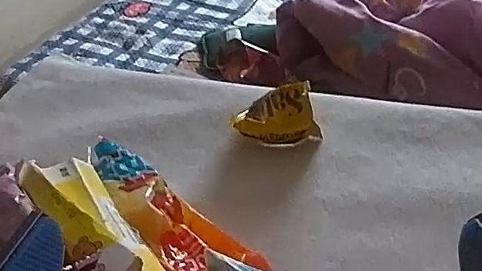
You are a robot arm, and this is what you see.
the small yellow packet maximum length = 6.2 centimetres
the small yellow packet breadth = 4.3 centimetres
